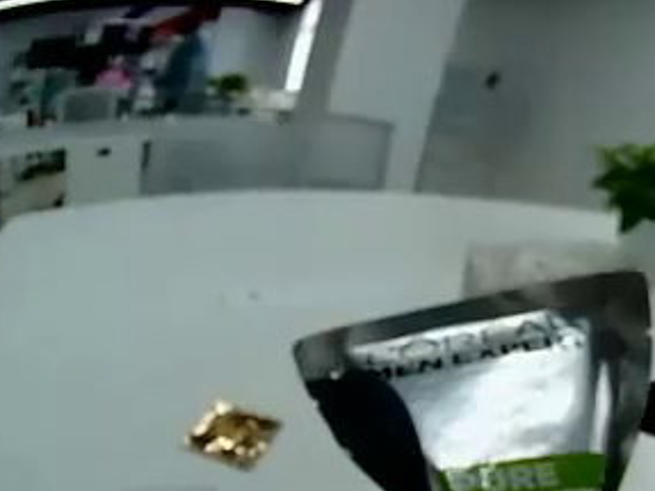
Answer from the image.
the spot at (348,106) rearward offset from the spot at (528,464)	8.6 feet
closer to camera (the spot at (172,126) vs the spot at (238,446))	The spot at (238,446)
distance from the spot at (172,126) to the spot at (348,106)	5.3 feet
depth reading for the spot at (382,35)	8.6 feet
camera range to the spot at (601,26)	8.0 feet
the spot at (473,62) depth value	10.8 feet
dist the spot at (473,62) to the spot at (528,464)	11.9 feet
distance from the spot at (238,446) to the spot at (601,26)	9.9 feet
